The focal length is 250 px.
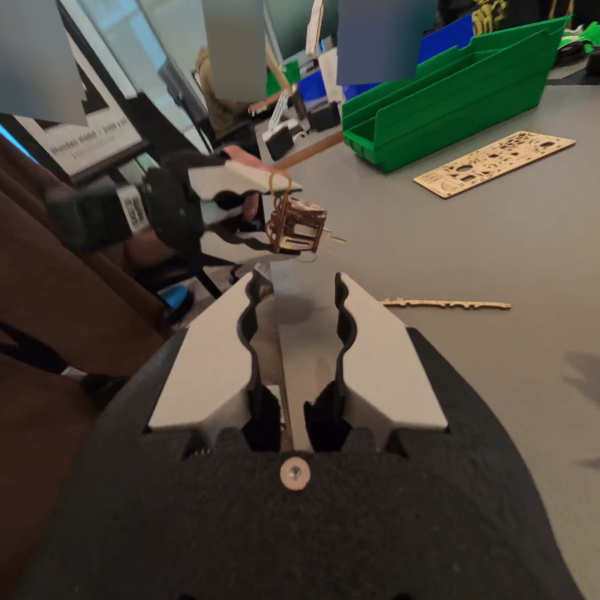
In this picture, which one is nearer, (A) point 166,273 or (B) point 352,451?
(B) point 352,451

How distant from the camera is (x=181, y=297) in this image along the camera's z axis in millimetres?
1676

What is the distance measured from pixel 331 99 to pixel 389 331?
123.4 centimetres

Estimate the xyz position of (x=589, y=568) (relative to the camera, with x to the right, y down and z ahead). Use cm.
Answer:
(12.8, 11.9, 11.1)

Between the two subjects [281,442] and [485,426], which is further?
[281,442]

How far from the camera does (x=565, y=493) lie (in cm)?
12.8

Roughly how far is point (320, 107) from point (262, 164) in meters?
0.733

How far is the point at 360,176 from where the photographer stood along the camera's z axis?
1.651ft

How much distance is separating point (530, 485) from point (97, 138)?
0.732 meters

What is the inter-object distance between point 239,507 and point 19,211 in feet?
1.003

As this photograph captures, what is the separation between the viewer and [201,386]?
0.234 ft

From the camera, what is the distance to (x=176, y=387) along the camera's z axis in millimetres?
71

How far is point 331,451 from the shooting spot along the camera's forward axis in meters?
0.182

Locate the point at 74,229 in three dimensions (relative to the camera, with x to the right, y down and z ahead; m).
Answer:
(-0.162, -0.051, 0.181)

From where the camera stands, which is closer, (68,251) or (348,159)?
(68,251)

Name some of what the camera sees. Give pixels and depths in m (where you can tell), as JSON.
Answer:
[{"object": "thin wooden strip", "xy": [448, 304], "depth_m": 0.227}, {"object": "model", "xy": [295, 227], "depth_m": 0.199}, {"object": "rubber band", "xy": [281, 182]}, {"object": "brown sleeve", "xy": [65, 292], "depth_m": 0.221}, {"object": "table", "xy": [487, 357], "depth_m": 0.187}, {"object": "wooden parts sheet", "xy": [493, 162], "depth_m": 0.354}]

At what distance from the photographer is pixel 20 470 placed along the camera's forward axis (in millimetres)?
149

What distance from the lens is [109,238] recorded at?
0.677 ft
